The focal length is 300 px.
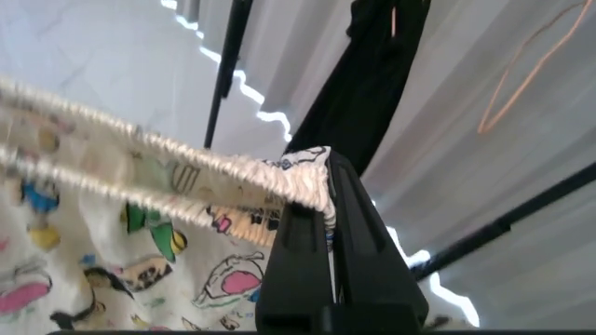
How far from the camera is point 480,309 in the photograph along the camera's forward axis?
47.34 inches

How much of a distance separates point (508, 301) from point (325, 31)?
1.327 m

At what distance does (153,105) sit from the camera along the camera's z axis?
135.4 cm

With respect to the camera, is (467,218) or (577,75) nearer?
(577,75)

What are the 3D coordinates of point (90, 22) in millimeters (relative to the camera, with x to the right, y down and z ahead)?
(-1070, -750, 1555)

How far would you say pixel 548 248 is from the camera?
0.954 meters

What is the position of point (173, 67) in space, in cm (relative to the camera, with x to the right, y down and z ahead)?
(-63.1, -51.2, 155.6)

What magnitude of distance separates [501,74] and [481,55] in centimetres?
8.3

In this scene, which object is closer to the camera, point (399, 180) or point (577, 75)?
point (577, 75)

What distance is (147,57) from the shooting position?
1.536 metres

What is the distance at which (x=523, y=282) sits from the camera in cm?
104.4

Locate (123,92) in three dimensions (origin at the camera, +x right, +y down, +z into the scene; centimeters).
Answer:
(-77.3, -33.0, 134.3)

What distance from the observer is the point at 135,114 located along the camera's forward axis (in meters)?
1.291

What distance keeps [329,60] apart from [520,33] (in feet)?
2.436

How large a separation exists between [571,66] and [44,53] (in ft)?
6.336

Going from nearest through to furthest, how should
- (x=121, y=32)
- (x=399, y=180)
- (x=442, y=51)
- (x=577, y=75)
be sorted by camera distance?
(x=577, y=75) → (x=442, y=51) → (x=399, y=180) → (x=121, y=32)

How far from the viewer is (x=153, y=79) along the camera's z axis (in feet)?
4.763

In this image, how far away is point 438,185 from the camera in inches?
43.72

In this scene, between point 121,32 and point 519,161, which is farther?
point 121,32

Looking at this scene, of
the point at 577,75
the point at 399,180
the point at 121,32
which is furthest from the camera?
the point at 121,32

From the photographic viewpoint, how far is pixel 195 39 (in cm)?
175.7

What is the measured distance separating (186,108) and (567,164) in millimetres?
1434

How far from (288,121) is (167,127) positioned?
604 millimetres
